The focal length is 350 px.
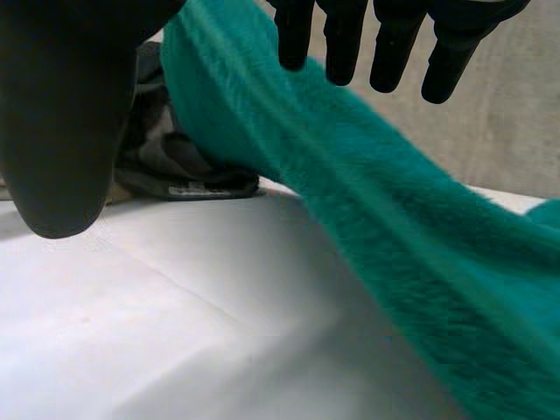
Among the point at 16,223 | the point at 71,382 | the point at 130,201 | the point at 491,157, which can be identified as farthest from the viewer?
the point at 491,157

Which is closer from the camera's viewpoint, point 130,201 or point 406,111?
point 130,201

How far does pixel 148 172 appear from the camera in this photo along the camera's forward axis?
1.386ft

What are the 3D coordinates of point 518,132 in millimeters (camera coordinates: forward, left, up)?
(539, -381, 118)

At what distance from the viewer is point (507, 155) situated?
55.5 cm

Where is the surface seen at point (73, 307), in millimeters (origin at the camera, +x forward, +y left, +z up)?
(220, 131, -65)

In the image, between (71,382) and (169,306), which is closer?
(71,382)

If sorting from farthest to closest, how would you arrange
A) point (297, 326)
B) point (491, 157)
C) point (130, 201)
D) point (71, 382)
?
point (491, 157) → point (130, 201) → point (297, 326) → point (71, 382)

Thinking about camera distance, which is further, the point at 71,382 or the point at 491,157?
the point at 491,157

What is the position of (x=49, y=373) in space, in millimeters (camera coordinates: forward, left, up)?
(173, 115, -84)

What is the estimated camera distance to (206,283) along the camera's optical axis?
9.73 inches

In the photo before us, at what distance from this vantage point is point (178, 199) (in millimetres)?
407

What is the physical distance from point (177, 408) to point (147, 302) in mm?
87

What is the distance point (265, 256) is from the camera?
11.26 inches

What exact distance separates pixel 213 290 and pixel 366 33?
0.61 meters

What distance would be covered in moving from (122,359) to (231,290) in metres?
0.08

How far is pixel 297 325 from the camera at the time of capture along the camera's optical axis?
0.687ft

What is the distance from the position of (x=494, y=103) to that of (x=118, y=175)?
0.57 metres

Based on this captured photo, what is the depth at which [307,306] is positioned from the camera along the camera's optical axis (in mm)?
226

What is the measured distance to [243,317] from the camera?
0.21 metres

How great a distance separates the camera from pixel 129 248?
0.29 m

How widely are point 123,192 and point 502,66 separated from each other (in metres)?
0.58

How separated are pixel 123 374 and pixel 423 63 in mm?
642
